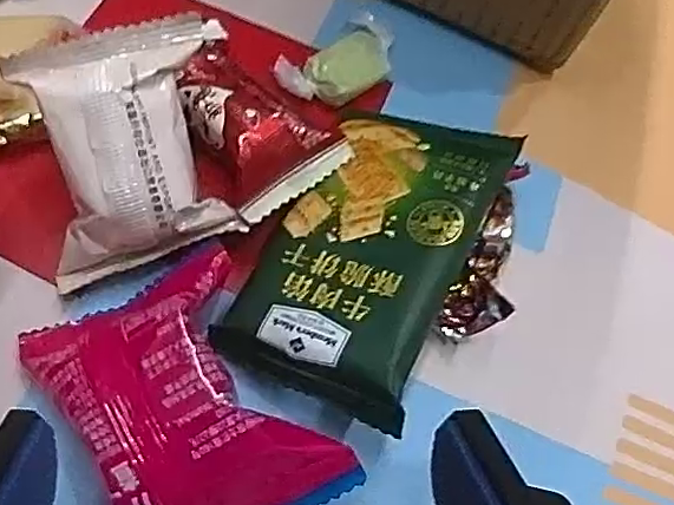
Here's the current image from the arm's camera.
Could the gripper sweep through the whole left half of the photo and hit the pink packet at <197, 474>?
Yes.
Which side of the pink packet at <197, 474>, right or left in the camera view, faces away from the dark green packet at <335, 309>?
Left.
